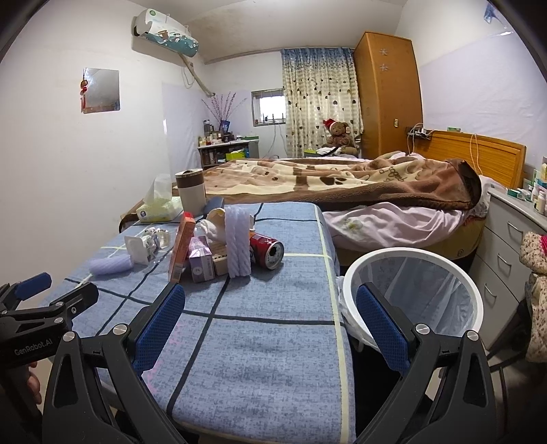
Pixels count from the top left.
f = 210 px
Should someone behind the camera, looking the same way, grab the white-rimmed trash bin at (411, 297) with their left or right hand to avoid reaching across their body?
Right
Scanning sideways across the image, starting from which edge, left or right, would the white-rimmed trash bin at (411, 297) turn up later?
Left
